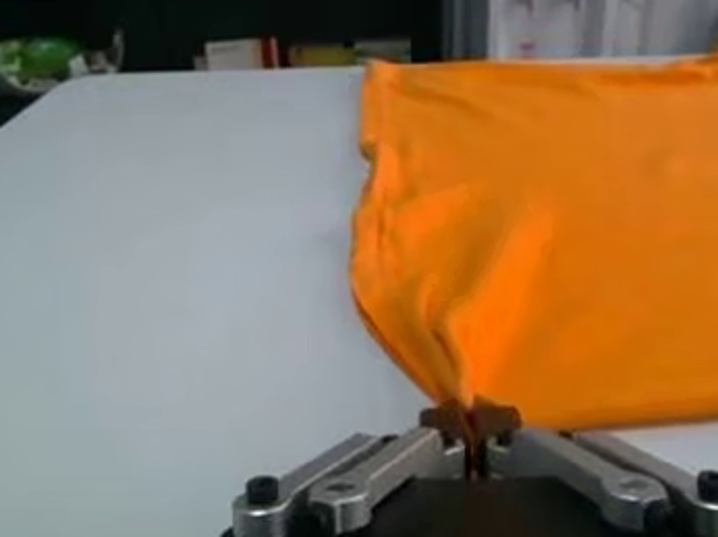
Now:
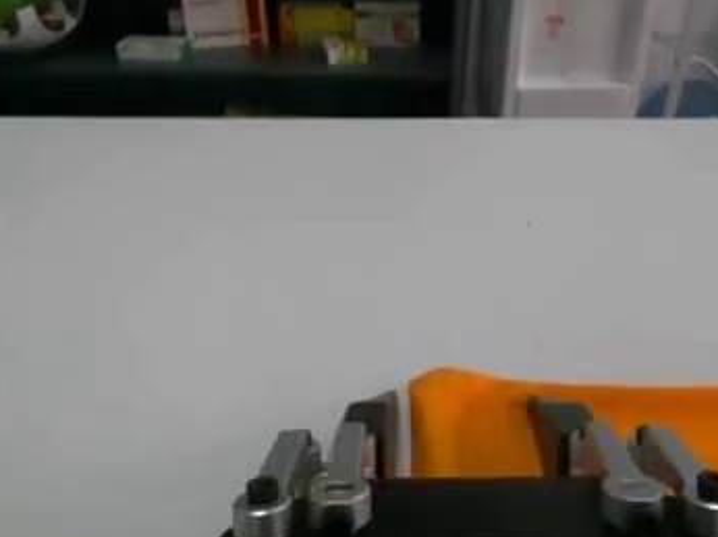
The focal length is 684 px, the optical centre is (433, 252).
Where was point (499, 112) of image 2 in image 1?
hidden
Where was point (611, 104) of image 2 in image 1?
hidden
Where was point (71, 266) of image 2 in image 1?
[180, 130]
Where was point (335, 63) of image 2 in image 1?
hidden
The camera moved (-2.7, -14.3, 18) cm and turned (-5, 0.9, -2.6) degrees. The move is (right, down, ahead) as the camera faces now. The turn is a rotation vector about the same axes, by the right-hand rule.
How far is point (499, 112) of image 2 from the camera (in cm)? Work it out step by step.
In image 1: hidden, so can't triangulate
Depth ~ 143.5 cm
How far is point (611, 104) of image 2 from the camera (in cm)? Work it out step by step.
In image 1: hidden, so can't triangulate
Depth ~ 144.8 cm
